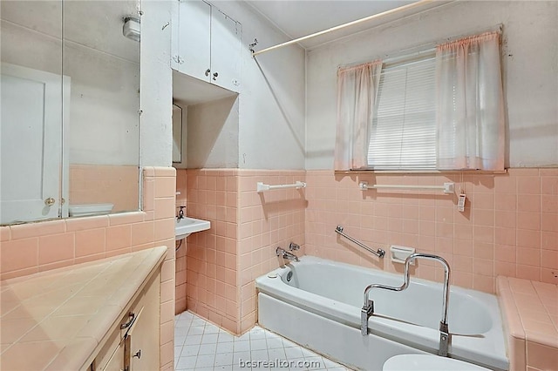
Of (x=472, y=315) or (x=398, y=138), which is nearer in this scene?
(x=472, y=315)

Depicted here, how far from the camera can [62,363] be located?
1.78 ft

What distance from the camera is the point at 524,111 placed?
72.4 inches

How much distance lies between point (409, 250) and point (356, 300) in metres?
0.65

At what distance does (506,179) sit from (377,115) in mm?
1084

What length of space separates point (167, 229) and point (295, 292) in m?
1.06

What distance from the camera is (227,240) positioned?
2.14 metres

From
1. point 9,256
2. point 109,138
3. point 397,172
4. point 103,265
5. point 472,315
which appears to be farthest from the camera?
point 397,172

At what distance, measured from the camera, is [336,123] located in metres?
2.59

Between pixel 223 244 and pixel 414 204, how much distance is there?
1.64 meters

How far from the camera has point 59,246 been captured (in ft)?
3.70

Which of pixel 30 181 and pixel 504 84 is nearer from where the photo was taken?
pixel 30 181

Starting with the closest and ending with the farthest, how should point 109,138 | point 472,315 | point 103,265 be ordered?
point 103,265
point 109,138
point 472,315

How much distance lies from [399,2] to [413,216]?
1721 millimetres

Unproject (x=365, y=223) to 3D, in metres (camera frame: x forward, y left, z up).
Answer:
(2.48, -0.82, -0.36)

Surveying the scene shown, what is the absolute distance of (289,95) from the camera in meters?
2.62

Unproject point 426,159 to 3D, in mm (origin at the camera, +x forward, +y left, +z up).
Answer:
(2188, -1226, 213)

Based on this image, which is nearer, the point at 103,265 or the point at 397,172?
the point at 103,265

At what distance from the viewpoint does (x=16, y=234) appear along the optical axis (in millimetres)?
1023

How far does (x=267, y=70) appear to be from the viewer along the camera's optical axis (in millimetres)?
2342

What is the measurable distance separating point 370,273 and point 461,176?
109cm

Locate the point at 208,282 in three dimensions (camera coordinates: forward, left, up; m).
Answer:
(2.29, 0.61, -0.84)

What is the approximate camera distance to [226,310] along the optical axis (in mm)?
2164
